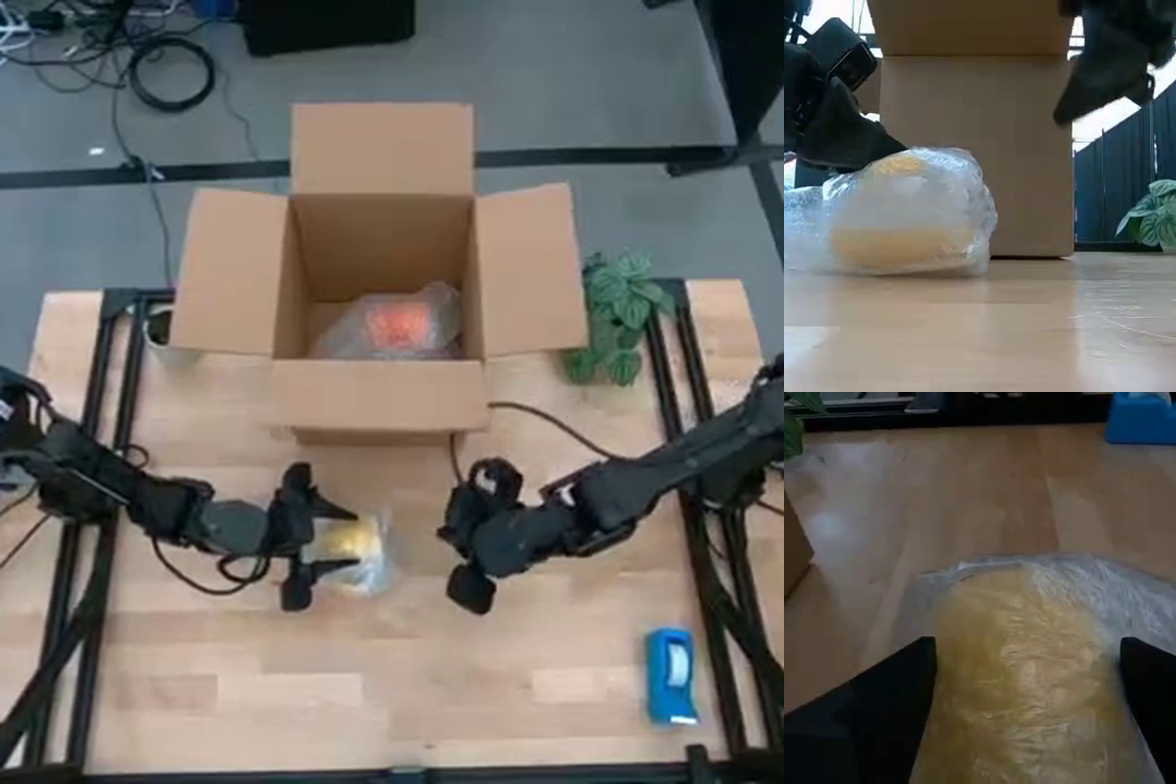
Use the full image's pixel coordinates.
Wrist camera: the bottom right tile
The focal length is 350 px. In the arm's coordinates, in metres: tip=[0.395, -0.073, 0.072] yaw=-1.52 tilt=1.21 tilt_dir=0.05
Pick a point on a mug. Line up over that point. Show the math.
Mug: at (1022, 676)
Where the gripper would land: (1026, 652)
Error right in the image ≈ -0.003 m
Error up in the image ≈ -0.011 m
Image right, in the arm's axes = (cos(yaw), sin(yaw)) = (cos(-1.52), sin(-1.52)) = (0.051, -0.999)
Image up, in the arm's axes = (-sin(yaw), cos(yaw)) = (0.999, 0.051)
Move = error right × image right + error up × image up = -0.003 × (0.051, -0.999) + (-0.011) × (0.999, 0.051) = (-0.011, 0.002) m
New position = tip + move = (0.395, -0.073) + (-0.011, 0.002) = (0.384, -0.071) m
Length of the move = √((-0.011)² + 0.002²) = 0.011 m
Already lined up (within 0.02 m)? 0.011 < 0.02, so yes
